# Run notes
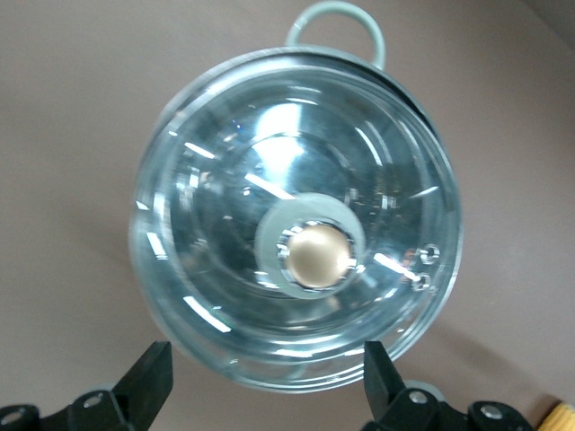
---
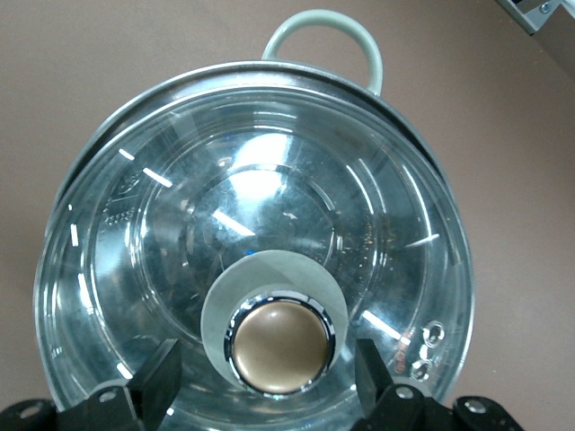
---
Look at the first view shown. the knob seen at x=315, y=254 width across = 0.04 metres
